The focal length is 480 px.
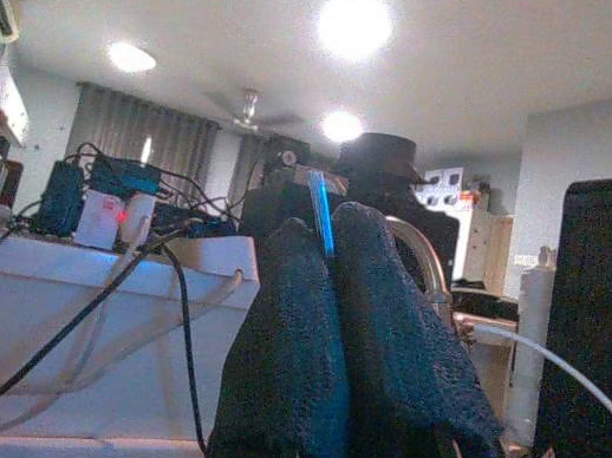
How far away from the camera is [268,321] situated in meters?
0.07

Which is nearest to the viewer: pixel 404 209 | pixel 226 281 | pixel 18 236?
pixel 18 236

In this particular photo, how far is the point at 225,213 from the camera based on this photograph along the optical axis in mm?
539

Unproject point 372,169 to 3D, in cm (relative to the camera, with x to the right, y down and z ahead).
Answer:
(10.9, -9.9, 79.1)

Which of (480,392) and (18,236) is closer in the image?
(480,392)

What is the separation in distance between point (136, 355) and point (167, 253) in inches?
4.39

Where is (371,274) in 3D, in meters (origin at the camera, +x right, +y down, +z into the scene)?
(0.010, 0.007, 0.075)

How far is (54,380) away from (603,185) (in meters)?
0.66

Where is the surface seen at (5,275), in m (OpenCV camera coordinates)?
(-0.280, 0.044, 0.433)

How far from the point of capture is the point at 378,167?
0.79 meters

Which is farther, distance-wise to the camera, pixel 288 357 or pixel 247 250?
pixel 247 250

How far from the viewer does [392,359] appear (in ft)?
0.20

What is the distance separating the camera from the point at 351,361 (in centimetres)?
6.6

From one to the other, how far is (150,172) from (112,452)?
0.979 ft

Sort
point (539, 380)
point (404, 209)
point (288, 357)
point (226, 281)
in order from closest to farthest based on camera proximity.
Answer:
point (288, 357) < point (226, 281) < point (539, 380) < point (404, 209)

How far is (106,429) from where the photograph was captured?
19.33 inches

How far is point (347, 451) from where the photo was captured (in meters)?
0.06

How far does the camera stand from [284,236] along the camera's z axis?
84mm

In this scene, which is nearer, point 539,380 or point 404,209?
point 539,380

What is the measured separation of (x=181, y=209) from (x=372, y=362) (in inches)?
20.10

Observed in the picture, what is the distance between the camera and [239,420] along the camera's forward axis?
0.06m

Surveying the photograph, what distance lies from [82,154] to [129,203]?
0.289ft

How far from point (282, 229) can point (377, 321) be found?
0.03 m
